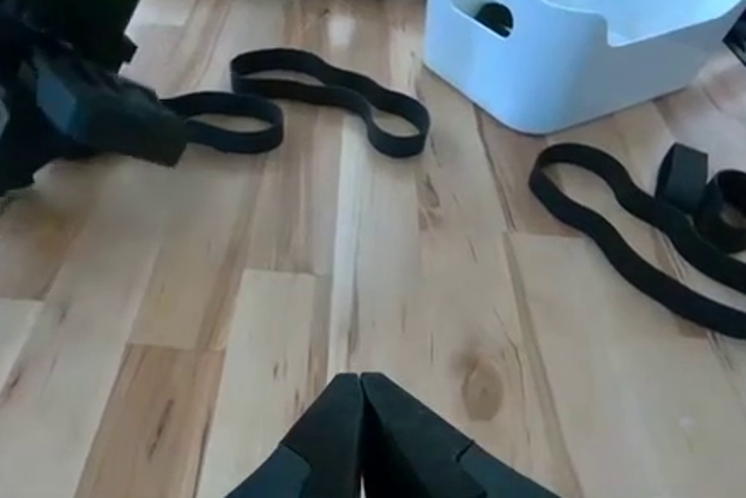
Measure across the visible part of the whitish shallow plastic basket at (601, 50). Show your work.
Actual size ≈ 19.3 cm
Edges: (425, 62), (704, 62)
Size in the image = 704 − 425 = 279 px
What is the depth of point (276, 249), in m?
0.28
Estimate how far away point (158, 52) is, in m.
0.41
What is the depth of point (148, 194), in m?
0.30
